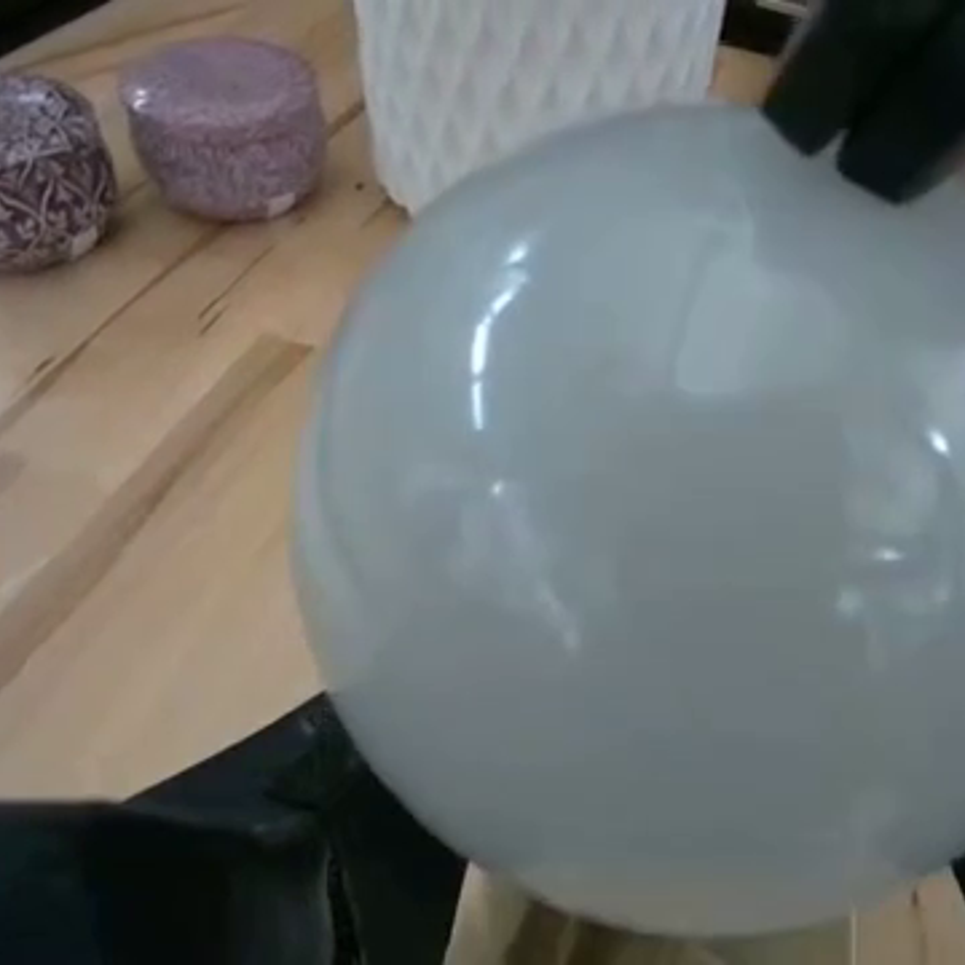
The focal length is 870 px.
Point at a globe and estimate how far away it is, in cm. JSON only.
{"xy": [706, 497], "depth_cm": 5.5}
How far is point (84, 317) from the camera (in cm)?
25.6
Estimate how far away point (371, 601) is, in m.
0.060
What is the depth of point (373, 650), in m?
0.061
